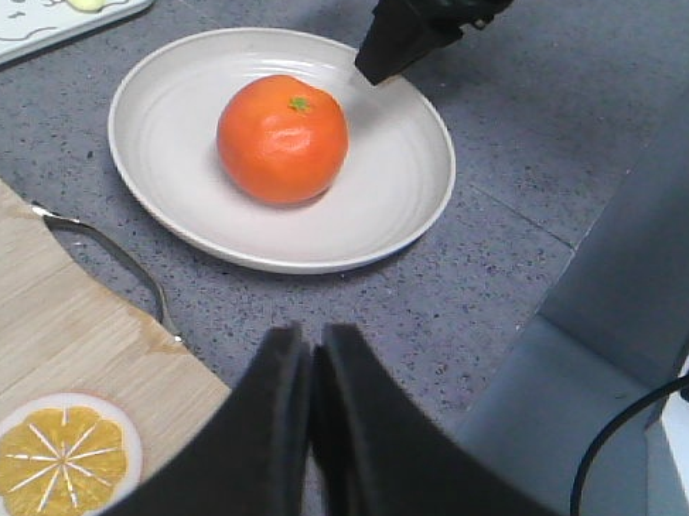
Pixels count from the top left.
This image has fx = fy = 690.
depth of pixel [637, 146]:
19.5 inches
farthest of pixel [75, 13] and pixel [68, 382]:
pixel [75, 13]
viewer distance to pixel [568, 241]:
16.5 inches
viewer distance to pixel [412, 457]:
3.1 inches
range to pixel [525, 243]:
16.2 inches
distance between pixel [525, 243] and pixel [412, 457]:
13.7 inches
